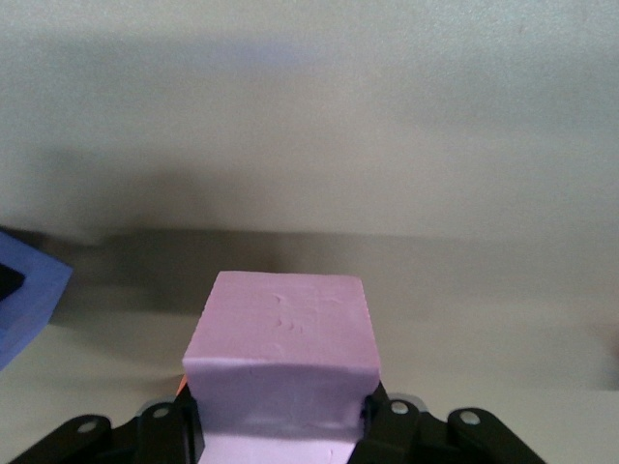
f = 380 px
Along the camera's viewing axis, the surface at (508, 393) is 0.289 metres out.
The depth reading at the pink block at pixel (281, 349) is 0.119 metres.
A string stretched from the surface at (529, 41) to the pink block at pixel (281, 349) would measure 0.179 metres.
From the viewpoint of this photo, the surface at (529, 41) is 0.175 metres away.
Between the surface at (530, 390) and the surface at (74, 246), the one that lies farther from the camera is the surface at (530, 390).
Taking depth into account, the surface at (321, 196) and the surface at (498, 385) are 0.207 metres apart.
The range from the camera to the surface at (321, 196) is 0.212 metres.
